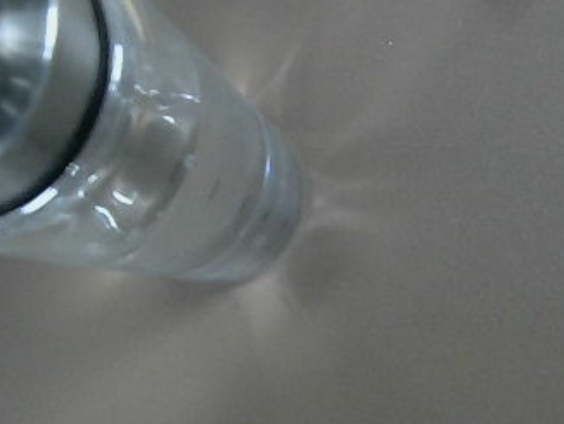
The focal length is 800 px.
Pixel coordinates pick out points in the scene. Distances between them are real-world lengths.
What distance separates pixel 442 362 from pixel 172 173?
13.7cm

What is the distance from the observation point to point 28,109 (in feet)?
0.38

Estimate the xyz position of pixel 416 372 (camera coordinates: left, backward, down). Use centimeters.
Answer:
(-4.4, -26.1, 5.3)

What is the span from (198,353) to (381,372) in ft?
0.21

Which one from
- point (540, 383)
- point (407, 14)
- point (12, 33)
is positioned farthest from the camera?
point (407, 14)

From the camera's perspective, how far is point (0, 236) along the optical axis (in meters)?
0.14

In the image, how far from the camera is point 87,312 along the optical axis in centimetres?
28.6

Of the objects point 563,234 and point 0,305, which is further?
point 0,305

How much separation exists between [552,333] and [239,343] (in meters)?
0.10

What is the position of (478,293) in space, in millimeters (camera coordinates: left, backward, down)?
(-64, -259, 27)

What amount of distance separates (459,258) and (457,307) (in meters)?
0.02

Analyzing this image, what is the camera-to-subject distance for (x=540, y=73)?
0.859 feet

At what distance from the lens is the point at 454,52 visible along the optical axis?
0.27m

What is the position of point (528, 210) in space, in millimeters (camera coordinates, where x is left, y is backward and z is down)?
(-80, -258, -1)

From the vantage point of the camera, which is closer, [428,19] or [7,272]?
[428,19]

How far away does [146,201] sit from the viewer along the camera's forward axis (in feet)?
0.51

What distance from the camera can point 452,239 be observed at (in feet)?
0.86

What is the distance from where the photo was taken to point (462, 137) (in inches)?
10.44

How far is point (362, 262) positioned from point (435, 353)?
38 millimetres

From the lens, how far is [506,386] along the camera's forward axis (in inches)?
10.02

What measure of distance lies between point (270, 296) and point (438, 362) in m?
0.06

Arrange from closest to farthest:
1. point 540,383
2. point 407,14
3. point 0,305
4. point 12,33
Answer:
1. point 12,33
2. point 540,383
3. point 407,14
4. point 0,305

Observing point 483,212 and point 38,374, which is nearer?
point 483,212
